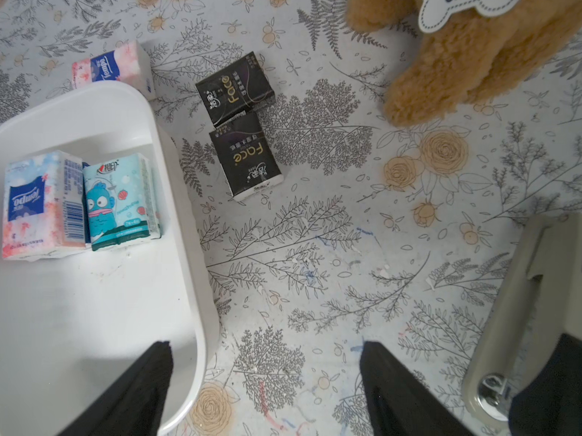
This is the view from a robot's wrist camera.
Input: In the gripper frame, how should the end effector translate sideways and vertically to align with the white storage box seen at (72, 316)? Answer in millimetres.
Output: 184 millimeters left, then 99 millimeters down.
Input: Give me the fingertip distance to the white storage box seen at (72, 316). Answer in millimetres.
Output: 235 millimeters.
